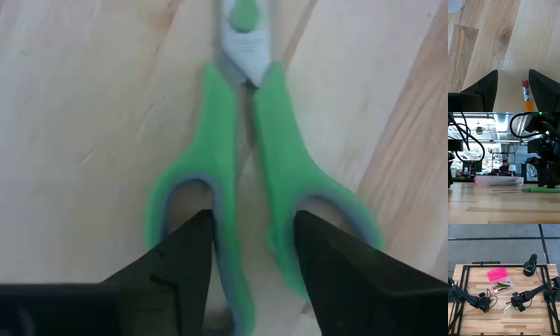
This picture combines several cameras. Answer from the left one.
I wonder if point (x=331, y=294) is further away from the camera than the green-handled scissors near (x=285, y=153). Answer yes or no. No.
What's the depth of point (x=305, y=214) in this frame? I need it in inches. 3.9 inches.
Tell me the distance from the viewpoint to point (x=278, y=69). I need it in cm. 10.9 centimeters.
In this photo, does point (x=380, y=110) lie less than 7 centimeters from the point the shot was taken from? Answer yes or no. No.
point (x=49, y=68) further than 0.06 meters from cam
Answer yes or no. Yes.
